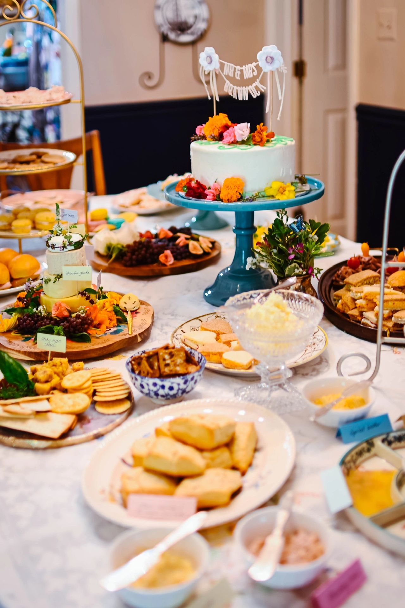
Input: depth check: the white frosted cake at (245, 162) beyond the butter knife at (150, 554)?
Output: yes
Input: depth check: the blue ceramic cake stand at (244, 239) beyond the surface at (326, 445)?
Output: yes
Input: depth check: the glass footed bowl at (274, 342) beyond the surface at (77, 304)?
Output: no
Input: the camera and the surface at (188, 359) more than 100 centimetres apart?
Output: yes
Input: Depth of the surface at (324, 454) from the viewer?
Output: 130 centimetres
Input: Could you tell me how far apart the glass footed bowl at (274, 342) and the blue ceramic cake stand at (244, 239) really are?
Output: 50 centimetres
